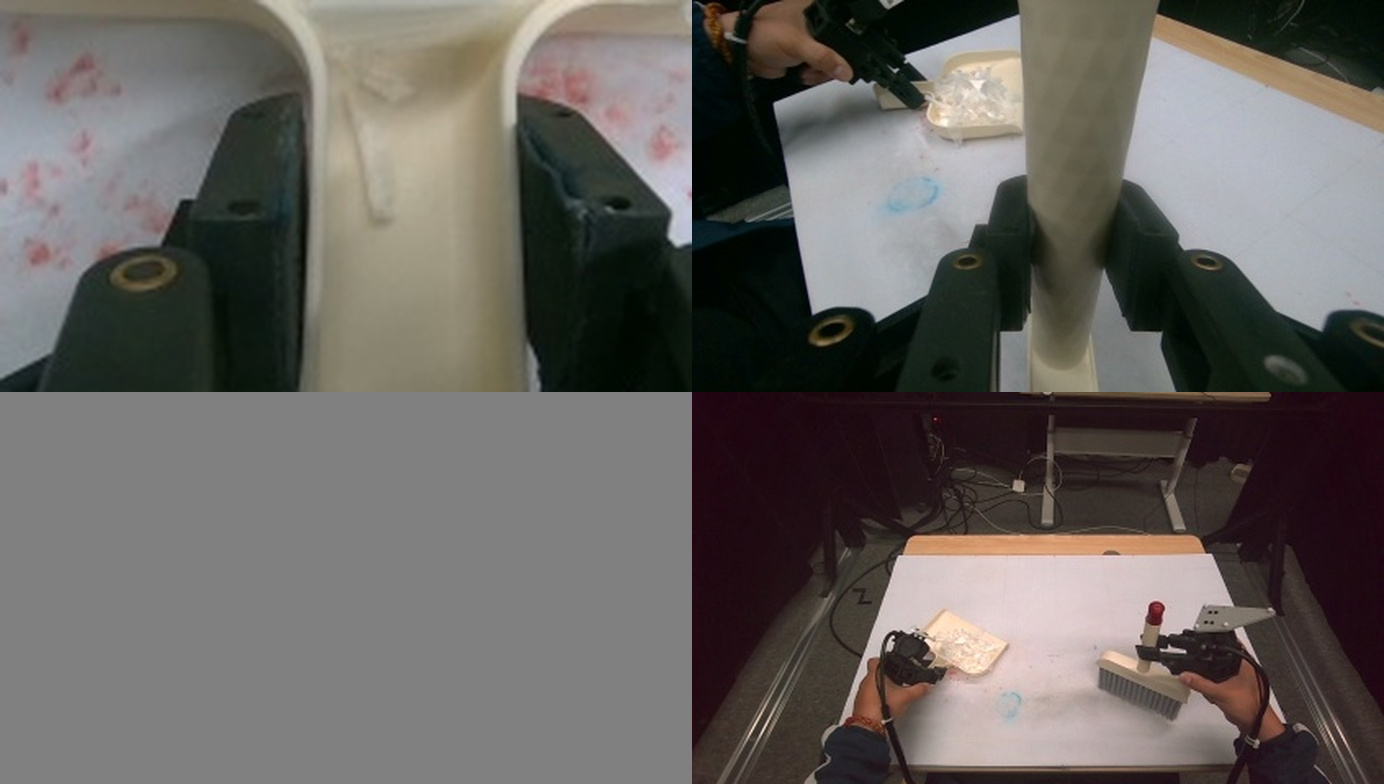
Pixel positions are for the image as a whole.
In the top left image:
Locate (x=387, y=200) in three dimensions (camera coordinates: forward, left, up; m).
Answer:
(0.095, -0.005, -0.001)

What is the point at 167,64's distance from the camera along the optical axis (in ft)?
0.367

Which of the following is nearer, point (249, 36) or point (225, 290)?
point (225, 290)

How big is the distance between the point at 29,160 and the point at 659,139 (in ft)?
0.311

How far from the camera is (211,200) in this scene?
0.072 metres

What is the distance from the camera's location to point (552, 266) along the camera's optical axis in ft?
0.254

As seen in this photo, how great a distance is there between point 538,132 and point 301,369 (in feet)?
0.124

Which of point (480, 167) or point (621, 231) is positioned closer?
point (621, 231)

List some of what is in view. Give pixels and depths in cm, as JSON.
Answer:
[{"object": "cream dustpan", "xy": [414, 362], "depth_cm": 9.4}]

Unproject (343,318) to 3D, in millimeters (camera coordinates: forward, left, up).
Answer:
(93, 0, -15)

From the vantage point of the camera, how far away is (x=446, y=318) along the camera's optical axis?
94 mm

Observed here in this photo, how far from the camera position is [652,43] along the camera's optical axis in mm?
116

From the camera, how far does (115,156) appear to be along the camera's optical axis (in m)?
0.110

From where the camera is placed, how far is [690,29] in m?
0.109

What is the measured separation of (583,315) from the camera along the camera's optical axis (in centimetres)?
7.3

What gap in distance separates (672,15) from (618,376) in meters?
0.050

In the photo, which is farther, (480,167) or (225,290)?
(480,167)
